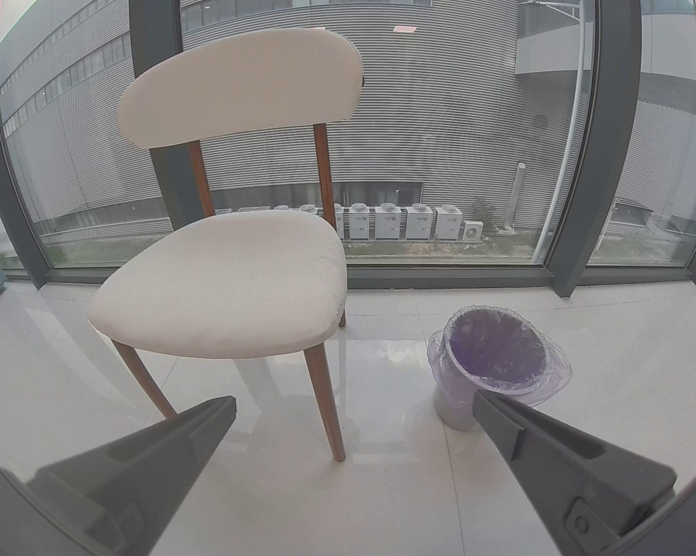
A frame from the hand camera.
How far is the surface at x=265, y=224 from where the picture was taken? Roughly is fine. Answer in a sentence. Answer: The camera's distance to the surface at x=265, y=224 comes out to 46cm.
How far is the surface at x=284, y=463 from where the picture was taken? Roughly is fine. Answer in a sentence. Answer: The z-distance from the camera to the surface at x=284, y=463 is 49cm.
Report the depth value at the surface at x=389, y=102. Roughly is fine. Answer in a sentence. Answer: The image puts the surface at x=389, y=102 at a depth of 67cm.
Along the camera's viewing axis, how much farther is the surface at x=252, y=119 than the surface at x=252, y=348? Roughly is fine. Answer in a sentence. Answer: Measured from the camera, the surface at x=252, y=119 sits behind the surface at x=252, y=348 by 14cm.
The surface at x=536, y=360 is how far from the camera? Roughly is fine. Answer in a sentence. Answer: From the lens, the surface at x=536, y=360 is about 44cm away.
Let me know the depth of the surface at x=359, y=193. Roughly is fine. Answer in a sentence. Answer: In camera coordinates, the surface at x=359, y=193 has a depth of 85cm.
